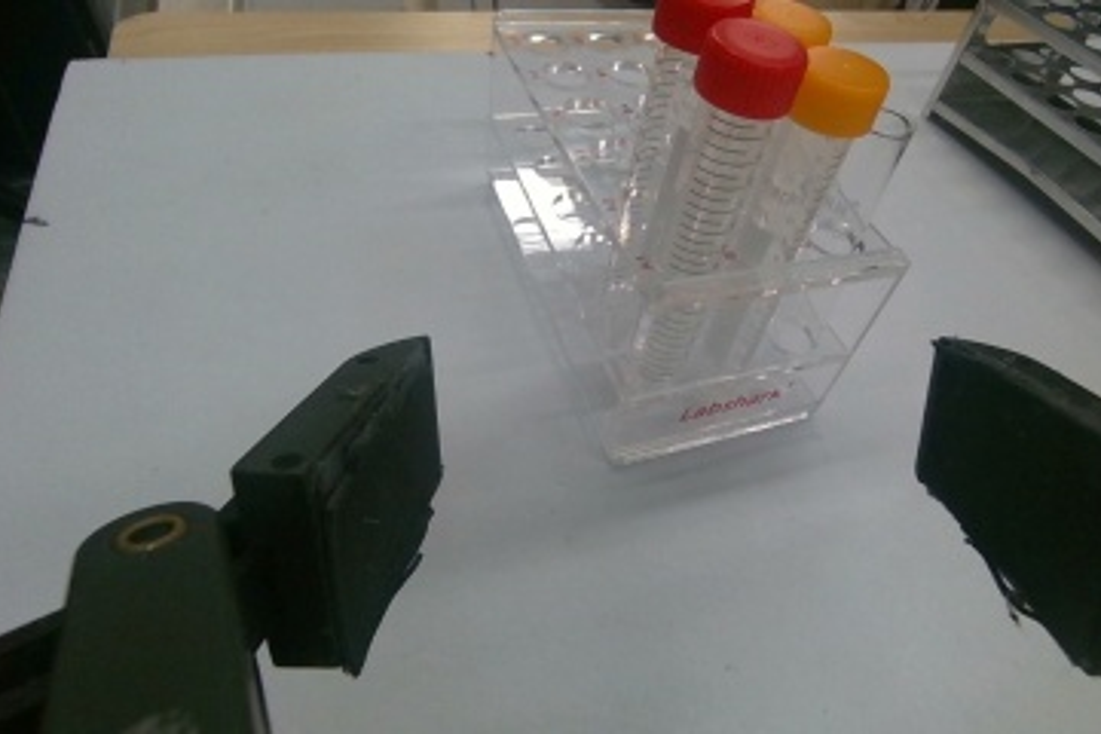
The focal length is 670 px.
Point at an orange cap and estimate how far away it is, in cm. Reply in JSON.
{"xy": [842, 90], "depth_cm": 13.7}
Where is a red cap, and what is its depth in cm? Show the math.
Pixel: (753, 62)
Edges: (702, 53), (797, 84)
Apparent size = √((797 − 702)² + (84 − 53)²) = 100 px
True size ≈ 1.9 cm
Depth = focal length × true size ÷ apparent size = 670 × 1.9 ÷ 100 = 12.7 cm
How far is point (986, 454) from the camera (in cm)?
8.7
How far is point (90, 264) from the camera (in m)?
0.234
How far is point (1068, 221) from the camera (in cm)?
35.0
